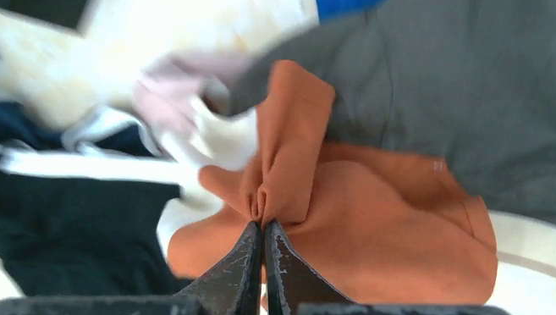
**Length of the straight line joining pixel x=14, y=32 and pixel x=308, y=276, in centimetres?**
~39.5 centimetres

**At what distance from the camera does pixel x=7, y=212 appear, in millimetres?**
~286 millimetres

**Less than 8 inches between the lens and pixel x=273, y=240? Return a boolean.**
true

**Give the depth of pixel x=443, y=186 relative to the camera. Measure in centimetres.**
~23.5 centimetres

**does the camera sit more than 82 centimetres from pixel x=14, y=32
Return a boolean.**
false

